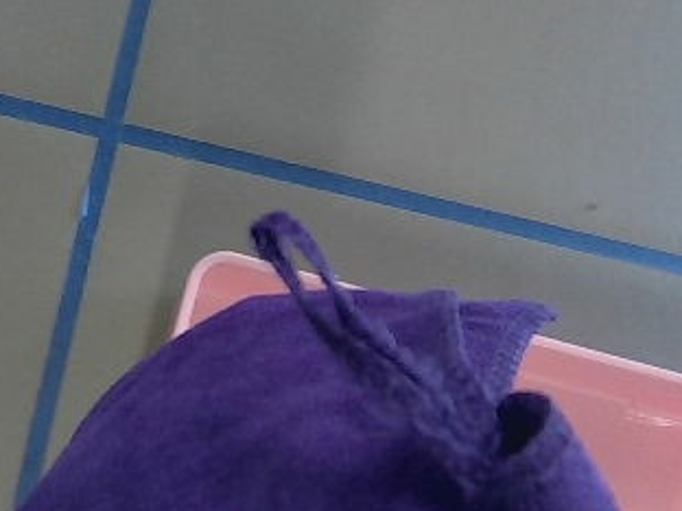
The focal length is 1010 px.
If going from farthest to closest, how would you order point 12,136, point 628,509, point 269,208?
1. point 628,509
2. point 269,208
3. point 12,136

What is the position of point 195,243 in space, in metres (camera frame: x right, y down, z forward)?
(-0.073, -0.006, 0.501)

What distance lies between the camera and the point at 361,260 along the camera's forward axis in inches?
20.67

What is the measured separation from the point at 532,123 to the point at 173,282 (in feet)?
0.70

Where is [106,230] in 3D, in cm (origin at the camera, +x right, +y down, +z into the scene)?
(-11.5, -1.2, 48.9)

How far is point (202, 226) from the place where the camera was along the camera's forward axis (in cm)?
50.3

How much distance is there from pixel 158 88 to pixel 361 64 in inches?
4.24

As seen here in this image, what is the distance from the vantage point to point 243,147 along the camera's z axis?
0.51m

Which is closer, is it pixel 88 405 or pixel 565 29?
pixel 88 405

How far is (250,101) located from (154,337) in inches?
5.08

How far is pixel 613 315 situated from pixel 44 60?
32.9cm

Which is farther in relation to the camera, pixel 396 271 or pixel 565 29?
pixel 565 29

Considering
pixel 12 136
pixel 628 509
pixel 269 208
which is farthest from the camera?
pixel 628 509

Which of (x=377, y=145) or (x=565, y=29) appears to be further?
(x=565, y=29)

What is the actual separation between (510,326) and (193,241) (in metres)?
0.33

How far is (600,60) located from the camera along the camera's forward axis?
0.57 m

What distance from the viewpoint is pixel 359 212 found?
20.71 inches

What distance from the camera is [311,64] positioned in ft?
1.72

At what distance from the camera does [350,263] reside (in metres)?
0.52

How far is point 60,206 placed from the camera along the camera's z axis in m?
0.48

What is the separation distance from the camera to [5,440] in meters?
0.47

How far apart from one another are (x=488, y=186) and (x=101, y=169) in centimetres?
20.4

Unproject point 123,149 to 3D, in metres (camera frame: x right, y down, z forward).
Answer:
(-0.108, -0.053, 0.494)
